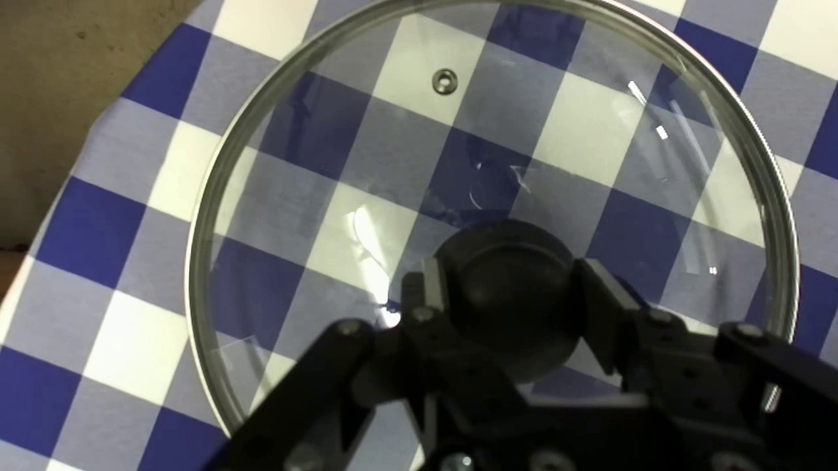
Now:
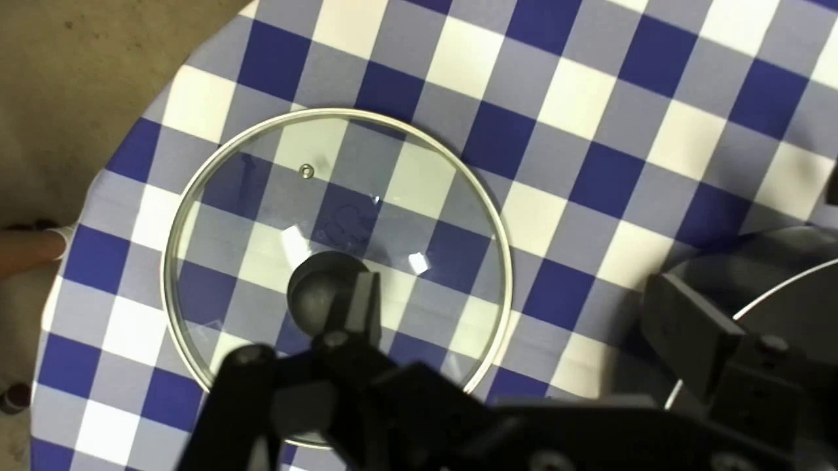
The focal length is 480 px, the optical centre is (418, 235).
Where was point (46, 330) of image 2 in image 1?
[1, 341]
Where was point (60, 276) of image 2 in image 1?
[31, 256]
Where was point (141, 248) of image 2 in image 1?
[161, 218]
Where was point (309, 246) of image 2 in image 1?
[417, 223]
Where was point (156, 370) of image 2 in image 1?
[163, 412]
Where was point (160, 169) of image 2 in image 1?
[202, 98]
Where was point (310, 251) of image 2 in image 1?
[418, 230]
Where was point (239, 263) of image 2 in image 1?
[310, 245]
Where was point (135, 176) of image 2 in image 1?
[164, 109]
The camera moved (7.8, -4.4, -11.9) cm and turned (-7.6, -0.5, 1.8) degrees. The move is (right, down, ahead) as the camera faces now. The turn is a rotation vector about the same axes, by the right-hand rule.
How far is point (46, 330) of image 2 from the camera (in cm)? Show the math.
Same point in image 1: (1, 341)
Lens distortion: small
Without the rotation = (1, 341) rotated by (7.6, 0.5, -1.8) degrees = (20, 288)
Shift in y = 288 - 330 = -42 px
Pixels from centre = 288 - 235 = 53 px
Depth = (focal length × move down - pixels from centre × move ahead) / shift = (480 × (-4.4) - 53 × (-11.9)) / (-42) = (-2112 - (-630.7)) / (-42) = -1481.3 / (-42) = 35.3 cm
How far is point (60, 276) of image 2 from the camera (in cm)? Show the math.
Same point in image 1: (31, 256)
Lens distortion: small
Without the rotation = (31, 256) rotated by (7.6, 0.5, -1.8) degrees = (37, 204)
Shift in y = 204 - 276 = -72 px
Pixels from centre = 204 - 235 = -31 px
Depth = (focal length × move down - pixels from centre × move ahead) / shift = (480 × (-4.4) - (-31) × (-11.9)) / (-72) = (-2112 - 368.9) / (-72) = -2480.9 / (-72) = 34.5 cm
